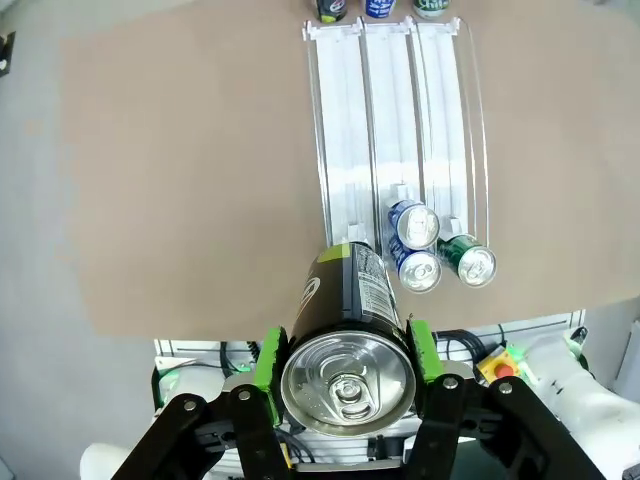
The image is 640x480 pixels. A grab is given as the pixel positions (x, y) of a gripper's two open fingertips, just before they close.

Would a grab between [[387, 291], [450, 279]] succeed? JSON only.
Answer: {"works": false, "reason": "off_balance"}

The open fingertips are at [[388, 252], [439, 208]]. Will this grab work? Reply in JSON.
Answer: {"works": true}

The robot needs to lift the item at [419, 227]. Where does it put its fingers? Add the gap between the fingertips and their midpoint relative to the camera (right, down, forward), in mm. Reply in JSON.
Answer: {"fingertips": [[382, 246], [448, 237]], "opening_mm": 85, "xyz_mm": [119, -4, 440]}

